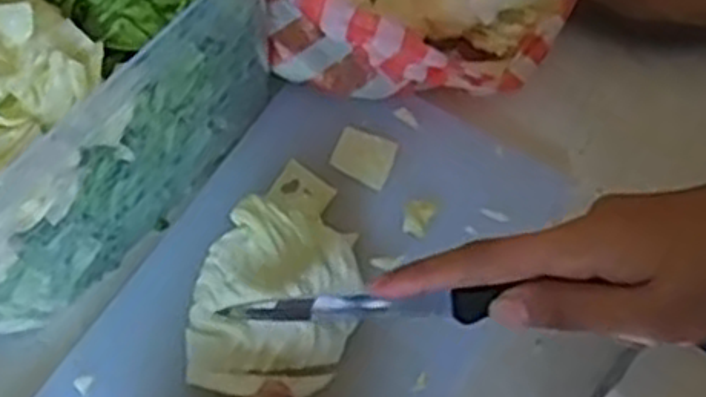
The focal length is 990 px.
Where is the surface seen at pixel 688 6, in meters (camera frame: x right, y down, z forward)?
(0.173, -0.099, 0.502)

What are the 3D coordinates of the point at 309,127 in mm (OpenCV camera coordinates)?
(-21, -35, 483)

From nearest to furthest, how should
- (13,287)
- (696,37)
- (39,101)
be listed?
1. (39,101)
2. (13,287)
3. (696,37)

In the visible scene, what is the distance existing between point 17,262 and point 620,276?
0.230m

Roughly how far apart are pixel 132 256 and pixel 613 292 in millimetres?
227

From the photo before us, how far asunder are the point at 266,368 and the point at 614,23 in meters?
0.248

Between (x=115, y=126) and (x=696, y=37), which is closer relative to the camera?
(x=115, y=126)

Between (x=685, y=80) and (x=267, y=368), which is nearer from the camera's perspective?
(x=267, y=368)

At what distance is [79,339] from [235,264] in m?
0.083

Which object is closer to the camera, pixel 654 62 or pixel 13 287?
pixel 13 287

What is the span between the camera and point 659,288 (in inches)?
13.36

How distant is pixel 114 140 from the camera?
1.277 feet

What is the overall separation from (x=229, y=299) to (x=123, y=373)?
0.060 m

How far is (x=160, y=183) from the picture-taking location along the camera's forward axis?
1.458ft

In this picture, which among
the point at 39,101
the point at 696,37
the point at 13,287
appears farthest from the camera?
the point at 696,37

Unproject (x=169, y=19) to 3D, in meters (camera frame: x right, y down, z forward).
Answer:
(-0.069, -0.068, 0.374)

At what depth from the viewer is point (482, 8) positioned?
47.8 cm

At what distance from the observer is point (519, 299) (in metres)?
0.369

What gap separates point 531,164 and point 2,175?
0.805 ft

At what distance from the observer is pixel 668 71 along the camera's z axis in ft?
1.669

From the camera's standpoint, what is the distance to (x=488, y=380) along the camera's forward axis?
43.3 cm

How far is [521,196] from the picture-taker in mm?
469

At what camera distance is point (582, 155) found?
492 millimetres
